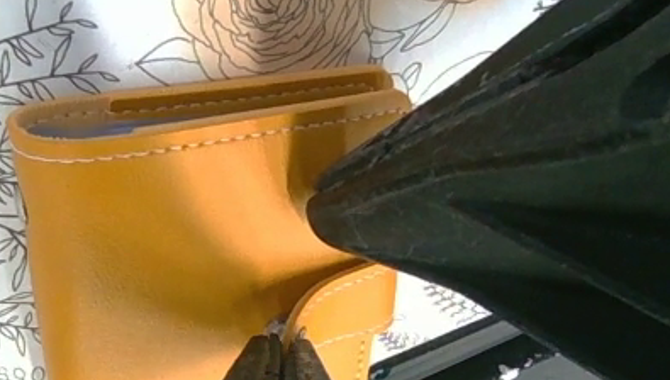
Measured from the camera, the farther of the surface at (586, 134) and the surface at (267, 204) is the surface at (267, 204).
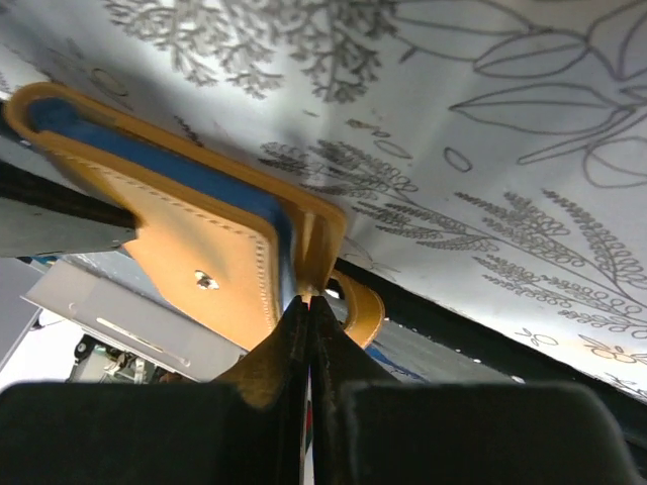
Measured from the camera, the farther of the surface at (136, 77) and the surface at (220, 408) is the surface at (136, 77).
